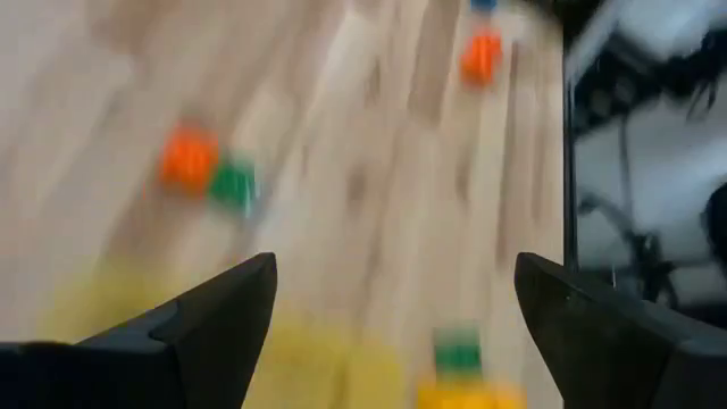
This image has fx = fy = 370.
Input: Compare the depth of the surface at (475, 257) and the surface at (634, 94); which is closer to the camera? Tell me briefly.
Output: Looks like the surface at (475, 257).
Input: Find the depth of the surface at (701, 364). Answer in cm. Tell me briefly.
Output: Looks like 5.4 centimeters.
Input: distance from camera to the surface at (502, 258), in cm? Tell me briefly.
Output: Estimated at 36.7 centimeters.
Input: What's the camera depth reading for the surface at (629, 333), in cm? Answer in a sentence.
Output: It's 6.6 centimeters away.
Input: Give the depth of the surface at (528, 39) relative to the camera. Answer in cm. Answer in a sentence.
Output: The camera is 50.8 centimeters from the surface at (528, 39).
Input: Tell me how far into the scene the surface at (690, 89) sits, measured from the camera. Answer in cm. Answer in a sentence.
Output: The camera is 61.5 centimeters from the surface at (690, 89).
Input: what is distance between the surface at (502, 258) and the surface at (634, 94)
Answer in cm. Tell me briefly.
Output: Approximately 49.1 centimeters.
